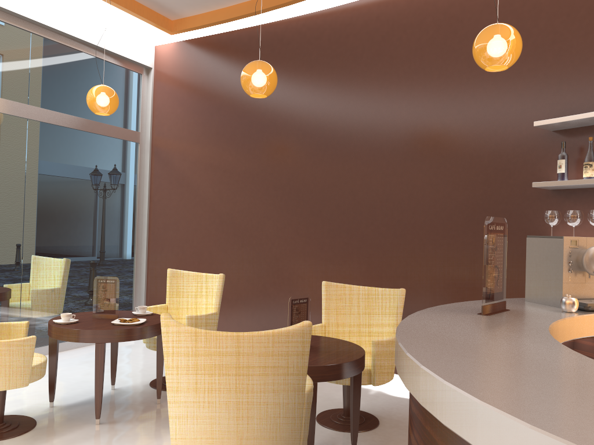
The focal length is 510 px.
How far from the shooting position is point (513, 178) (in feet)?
13.5

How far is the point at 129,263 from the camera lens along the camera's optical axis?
656cm

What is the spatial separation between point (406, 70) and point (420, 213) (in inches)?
54.0

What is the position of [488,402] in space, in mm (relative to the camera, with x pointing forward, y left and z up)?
(1016, -377, -357)

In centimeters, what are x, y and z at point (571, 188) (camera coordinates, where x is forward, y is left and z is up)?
(376, -200, 25)

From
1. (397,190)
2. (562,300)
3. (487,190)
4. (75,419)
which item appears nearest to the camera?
(562,300)

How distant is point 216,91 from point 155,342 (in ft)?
10.5

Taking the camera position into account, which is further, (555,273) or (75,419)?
(75,419)

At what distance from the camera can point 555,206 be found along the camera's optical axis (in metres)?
3.86

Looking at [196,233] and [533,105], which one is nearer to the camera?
[533,105]

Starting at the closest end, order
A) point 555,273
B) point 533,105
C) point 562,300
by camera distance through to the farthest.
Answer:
point 562,300, point 555,273, point 533,105

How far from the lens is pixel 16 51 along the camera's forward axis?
520cm

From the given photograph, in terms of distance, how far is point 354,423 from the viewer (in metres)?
3.33

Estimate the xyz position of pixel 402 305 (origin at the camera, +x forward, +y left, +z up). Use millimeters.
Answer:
(3855, -793, -619)

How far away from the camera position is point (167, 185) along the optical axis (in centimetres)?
659

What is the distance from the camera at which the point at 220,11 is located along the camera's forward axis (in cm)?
602

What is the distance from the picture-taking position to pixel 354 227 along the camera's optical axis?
5.19 meters

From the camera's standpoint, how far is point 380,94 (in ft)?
16.6

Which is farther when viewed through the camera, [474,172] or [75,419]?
[474,172]

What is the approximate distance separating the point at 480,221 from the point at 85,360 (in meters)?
4.16

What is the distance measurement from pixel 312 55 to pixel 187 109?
1.84m

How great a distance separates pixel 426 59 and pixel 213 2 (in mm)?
2623

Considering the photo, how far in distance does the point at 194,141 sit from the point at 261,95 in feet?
7.81
